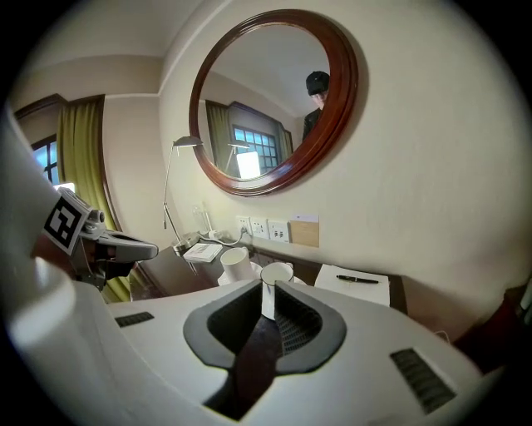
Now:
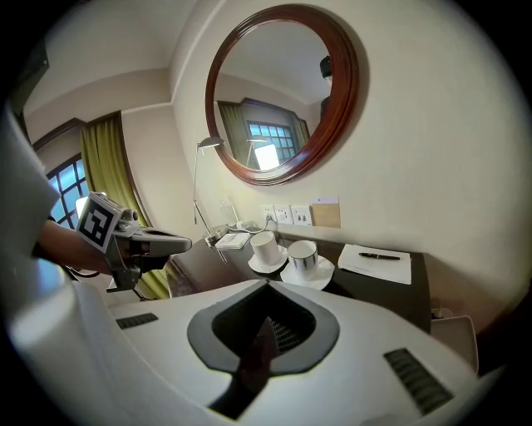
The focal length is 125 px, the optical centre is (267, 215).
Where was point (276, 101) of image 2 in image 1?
[264, 107]
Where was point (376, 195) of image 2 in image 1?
[359, 217]
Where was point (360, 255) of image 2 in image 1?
[338, 277]
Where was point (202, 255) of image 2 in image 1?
[170, 263]
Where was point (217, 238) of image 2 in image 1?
[186, 247]
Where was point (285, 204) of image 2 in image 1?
[262, 217]
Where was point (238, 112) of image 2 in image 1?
[225, 115]
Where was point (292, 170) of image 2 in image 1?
[273, 182]
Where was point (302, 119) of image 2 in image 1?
[287, 130]
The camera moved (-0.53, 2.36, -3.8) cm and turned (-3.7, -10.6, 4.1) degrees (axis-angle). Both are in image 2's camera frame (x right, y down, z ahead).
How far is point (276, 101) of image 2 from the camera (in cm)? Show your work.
In image 1: (264, 107)
Lens distortion: too large to triangulate
Depth by eye ≈ 34.5 cm
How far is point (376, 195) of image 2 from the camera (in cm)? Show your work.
In image 1: (359, 217)
Lens distortion: too large to triangulate
Depth by eye ≈ 28.8 cm
